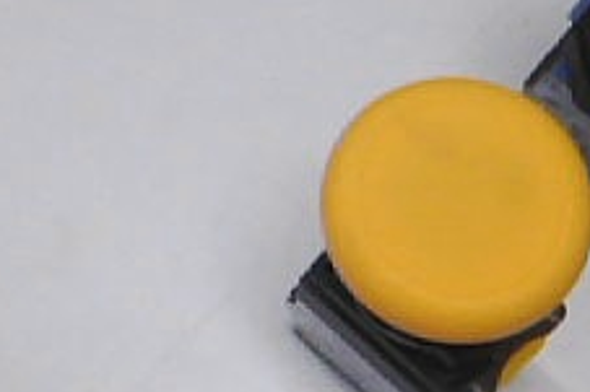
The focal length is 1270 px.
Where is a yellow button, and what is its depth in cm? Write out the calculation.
Position in the image: (458, 198)
Endpoints: (458, 79), (458, 343)
Span in pixels = 343 − 79 = 264 px
Physical span ≈ 3.7 cm
Distance = focal length × physical span ÷ span in pixels = 1270 × 3.7 ÷ 264 = 17.8 cm
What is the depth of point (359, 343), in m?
0.21
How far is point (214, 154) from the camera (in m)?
0.25
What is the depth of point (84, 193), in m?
0.24
